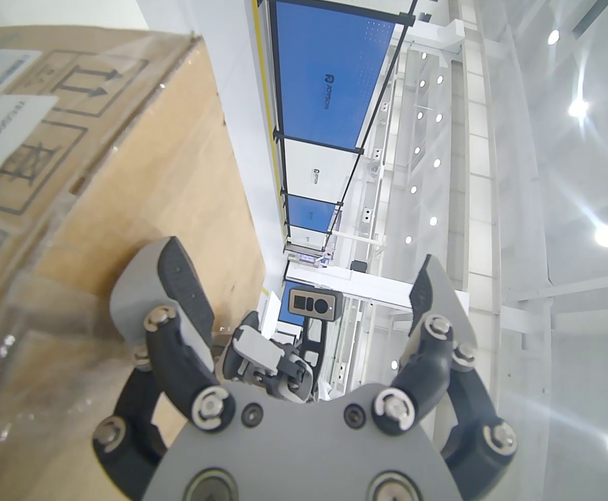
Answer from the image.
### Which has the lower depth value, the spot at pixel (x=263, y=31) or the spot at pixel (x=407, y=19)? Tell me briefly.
Going with the spot at pixel (x=407, y=19).

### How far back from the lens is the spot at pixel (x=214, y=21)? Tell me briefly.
4 feet or so.

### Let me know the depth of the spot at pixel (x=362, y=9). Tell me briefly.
Its depth is about 5 feet.

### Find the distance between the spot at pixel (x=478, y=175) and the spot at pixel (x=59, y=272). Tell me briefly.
~21 feet

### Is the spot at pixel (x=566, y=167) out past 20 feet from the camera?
no

